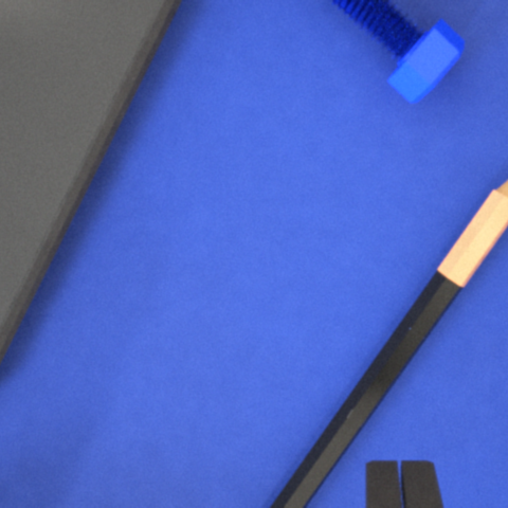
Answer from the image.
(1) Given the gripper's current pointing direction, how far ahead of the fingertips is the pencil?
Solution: 2.6cm.
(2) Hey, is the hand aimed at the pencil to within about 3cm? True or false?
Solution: True.
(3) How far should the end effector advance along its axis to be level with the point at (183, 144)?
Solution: 4.0cm.
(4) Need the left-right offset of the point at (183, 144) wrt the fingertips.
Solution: Left by 5.0cm.
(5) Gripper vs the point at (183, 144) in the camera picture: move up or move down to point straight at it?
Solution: Up.
